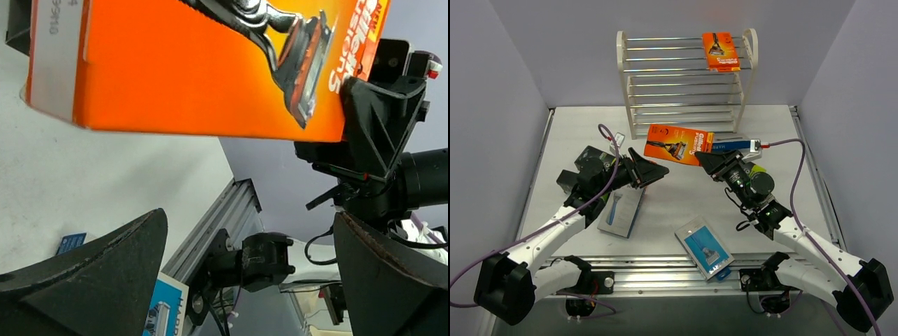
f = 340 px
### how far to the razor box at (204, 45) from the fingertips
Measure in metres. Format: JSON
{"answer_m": 0.079}

